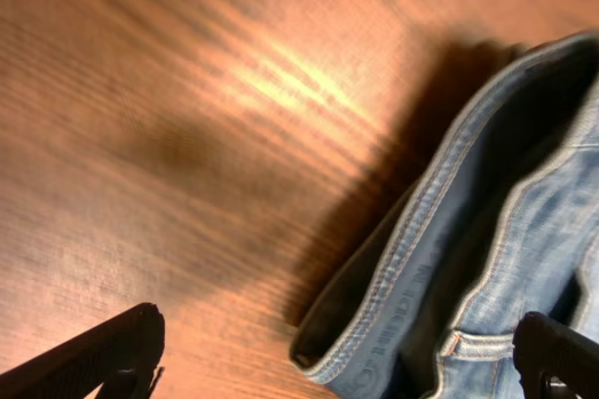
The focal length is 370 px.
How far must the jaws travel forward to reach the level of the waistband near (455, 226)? Approximately 5.8 cm.
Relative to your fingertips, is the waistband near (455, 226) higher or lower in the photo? The waistband near (455, 226) is higher in the photo.
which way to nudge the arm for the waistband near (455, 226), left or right Confirmed: right.
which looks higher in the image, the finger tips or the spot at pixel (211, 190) In the image, the spot at pixel (211, 190) appears higher than the finger tips.
